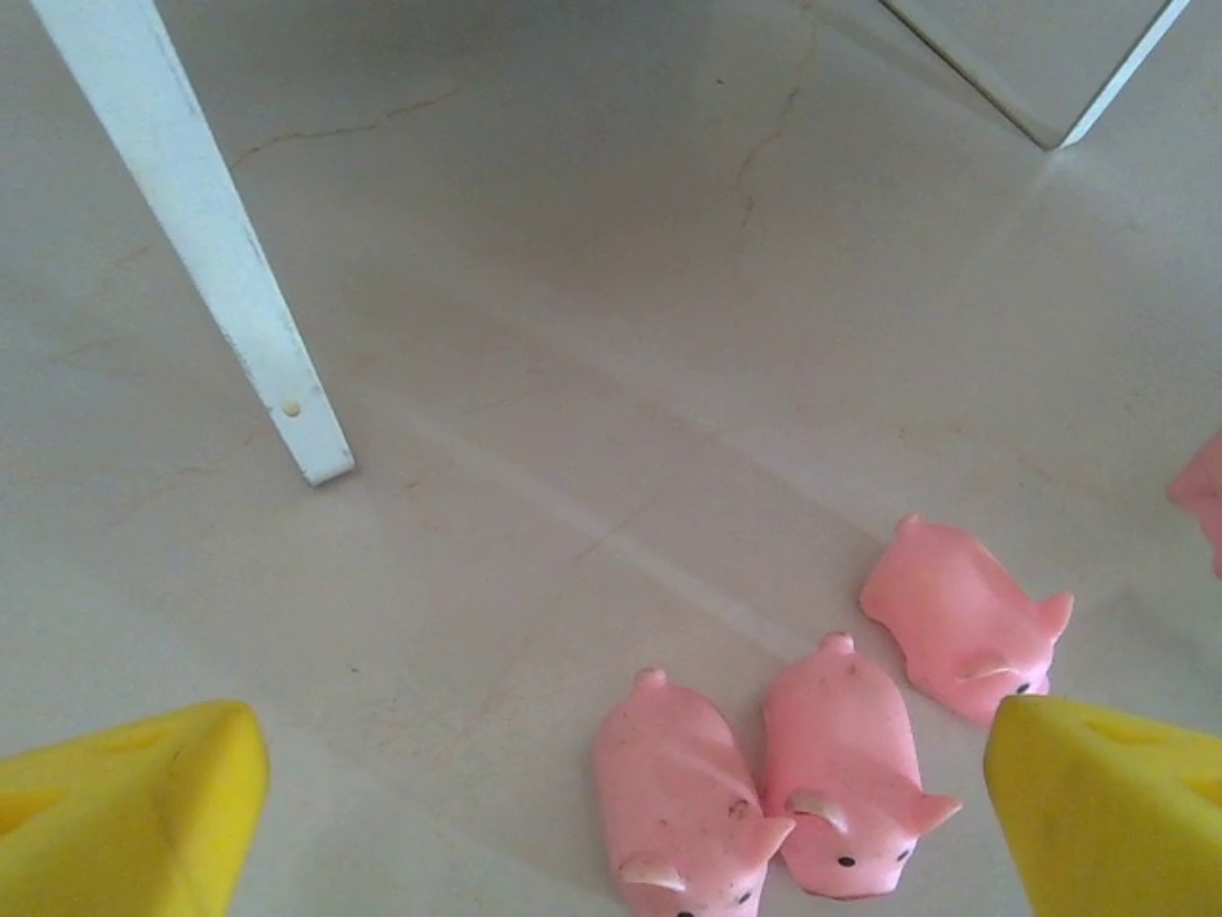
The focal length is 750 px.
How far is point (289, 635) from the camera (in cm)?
16.6
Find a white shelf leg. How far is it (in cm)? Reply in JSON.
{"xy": [117, 48], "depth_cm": 8.7}
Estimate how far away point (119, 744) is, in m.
0.079
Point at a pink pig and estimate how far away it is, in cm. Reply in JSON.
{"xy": [694, 841], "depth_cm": 13.2}
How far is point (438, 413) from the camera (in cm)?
19.7
